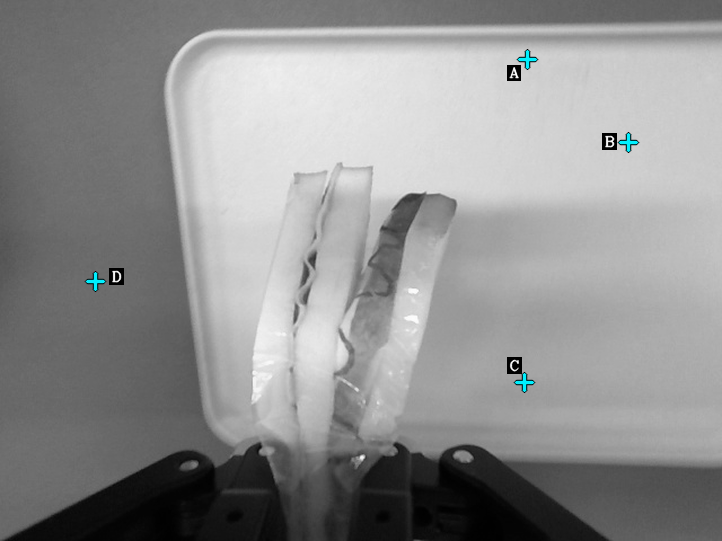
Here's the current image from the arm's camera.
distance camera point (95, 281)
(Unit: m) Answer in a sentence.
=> The depth of point (95, 281) is 0.288 m.
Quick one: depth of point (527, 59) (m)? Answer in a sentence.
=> Point (527, 59) lies at roughly 0.233 m from the camera.
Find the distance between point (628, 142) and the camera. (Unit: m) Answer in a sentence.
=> The distance from the camera to point (628, 142) is 0.243 m.
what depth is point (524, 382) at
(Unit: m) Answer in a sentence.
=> In this image, the depth of point (524, 382) is roughly 0.291 m.
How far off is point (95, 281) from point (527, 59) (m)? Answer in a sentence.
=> In the real scene, point (527, 59) and point (95, 281) are separated by 0.296 m, point to point.
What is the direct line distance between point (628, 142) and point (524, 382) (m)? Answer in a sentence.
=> Going straight from point (628, 142) to point (524, 382) covers 0.159 m.
